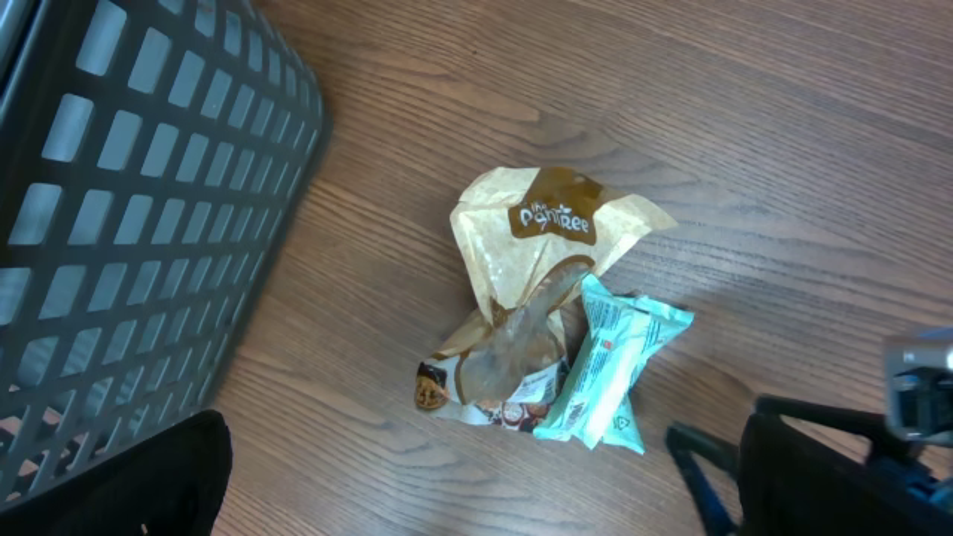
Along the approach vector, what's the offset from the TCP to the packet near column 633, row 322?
22.3 centimetres.
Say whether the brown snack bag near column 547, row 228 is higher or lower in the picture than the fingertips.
In the picture, the brown snack bag near column 547, row 228 appears higher than the fingertips.
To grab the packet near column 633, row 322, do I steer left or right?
Going by the photo, right.
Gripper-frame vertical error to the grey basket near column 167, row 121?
You'd move 3.4 centimetres up.
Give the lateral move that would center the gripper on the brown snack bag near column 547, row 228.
About 4.6 centimetres to the right, I think.
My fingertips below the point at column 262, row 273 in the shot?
Yes.
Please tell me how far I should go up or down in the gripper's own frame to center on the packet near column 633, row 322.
Shift 11.3 centimetres down.
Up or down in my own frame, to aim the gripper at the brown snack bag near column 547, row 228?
You'd move down.
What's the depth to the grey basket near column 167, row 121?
It's roughly 23.7 centimetres from the lens.
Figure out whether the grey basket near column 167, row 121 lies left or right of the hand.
I'd say left.
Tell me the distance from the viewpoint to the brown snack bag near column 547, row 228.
It's 32.5 centimetres away.
